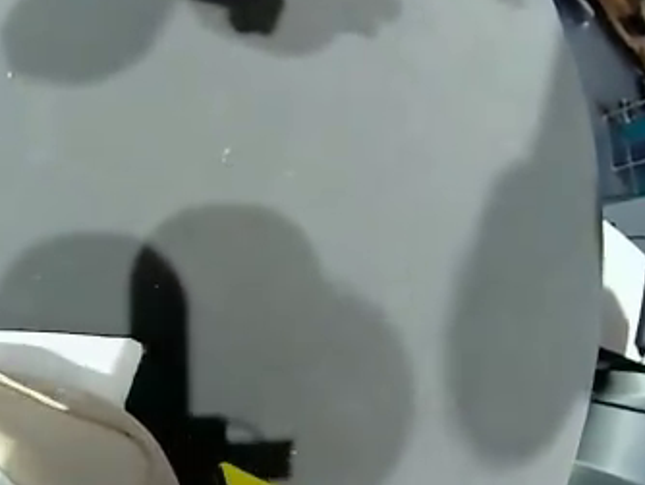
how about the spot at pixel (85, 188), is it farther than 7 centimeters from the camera Yes
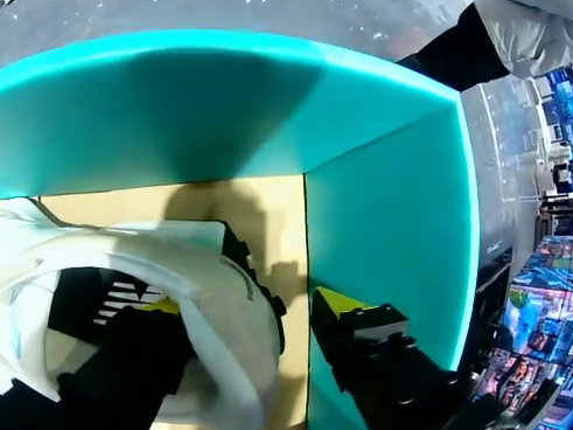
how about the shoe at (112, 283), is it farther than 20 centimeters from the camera No
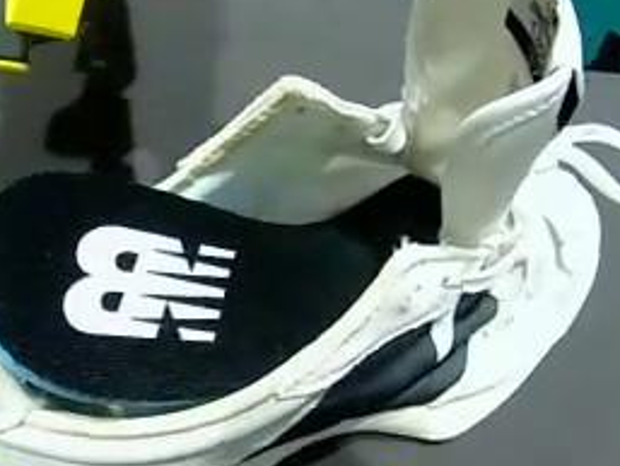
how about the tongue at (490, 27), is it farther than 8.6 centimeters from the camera Yes
